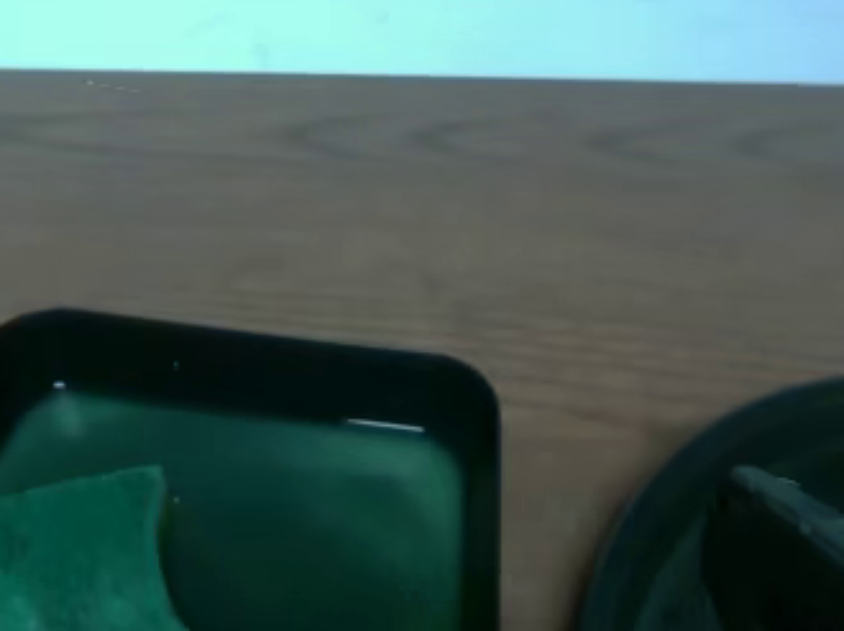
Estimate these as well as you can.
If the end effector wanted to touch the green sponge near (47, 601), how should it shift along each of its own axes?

2.8 in to the left, 4.7 in down, 3.3 in forward.

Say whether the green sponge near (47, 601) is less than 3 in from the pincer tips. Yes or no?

No.

